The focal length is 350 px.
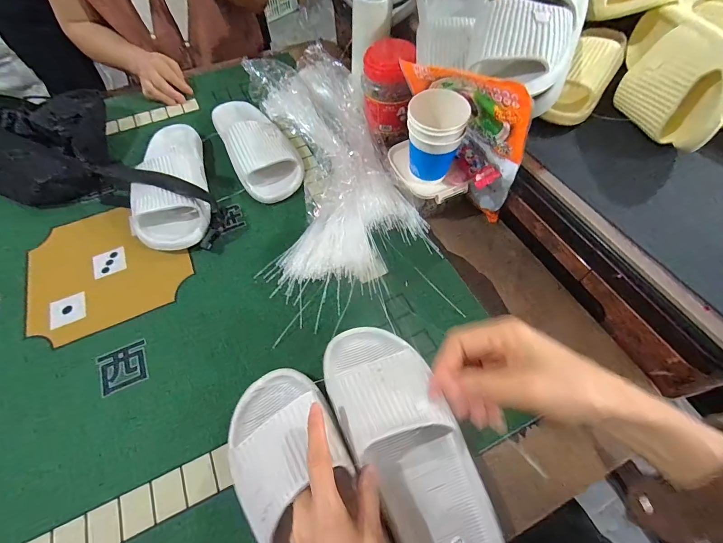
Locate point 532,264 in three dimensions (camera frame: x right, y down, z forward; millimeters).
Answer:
(239, -9, 489)

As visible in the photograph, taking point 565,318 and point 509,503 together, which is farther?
point 565,318

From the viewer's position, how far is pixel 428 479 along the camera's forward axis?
13.14 inches

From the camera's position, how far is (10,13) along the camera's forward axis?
101.5cm

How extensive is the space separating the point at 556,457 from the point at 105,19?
1154 mm

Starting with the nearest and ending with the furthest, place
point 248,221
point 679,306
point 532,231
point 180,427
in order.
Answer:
point 679,306 < point 180,427 < point 532,231 < point 248,221

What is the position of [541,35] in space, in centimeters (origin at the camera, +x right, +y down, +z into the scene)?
(21.1, -27.6, 41.0)

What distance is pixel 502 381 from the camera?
237mm

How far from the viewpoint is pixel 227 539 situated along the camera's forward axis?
33.9 cm

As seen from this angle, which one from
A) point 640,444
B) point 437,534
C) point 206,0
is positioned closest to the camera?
point 640,444

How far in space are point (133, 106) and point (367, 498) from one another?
2.621 feet

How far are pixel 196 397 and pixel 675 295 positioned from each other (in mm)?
530

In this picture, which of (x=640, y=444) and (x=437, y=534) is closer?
(x=640, y=444)

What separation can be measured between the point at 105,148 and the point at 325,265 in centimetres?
50.8

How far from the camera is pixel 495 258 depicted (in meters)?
0.494

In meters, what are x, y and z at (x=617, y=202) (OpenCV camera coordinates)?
(0.293, -0.079, 0.401)

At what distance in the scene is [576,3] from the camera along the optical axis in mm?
457

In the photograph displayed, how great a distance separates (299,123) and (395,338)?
427 millimetres

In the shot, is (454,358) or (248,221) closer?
(454,358)

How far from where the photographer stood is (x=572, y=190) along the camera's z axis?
42.2 centimetres

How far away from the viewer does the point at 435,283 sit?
46.7 centimetres

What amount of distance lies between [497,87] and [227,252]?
0.400 m

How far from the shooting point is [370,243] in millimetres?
474
